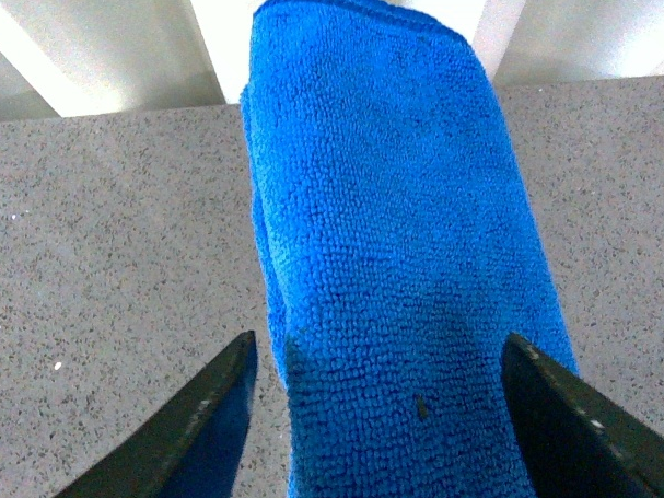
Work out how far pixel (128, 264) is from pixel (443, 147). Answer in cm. 24 cm
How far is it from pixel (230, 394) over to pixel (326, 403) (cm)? 2 cm
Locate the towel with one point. (391, 263)
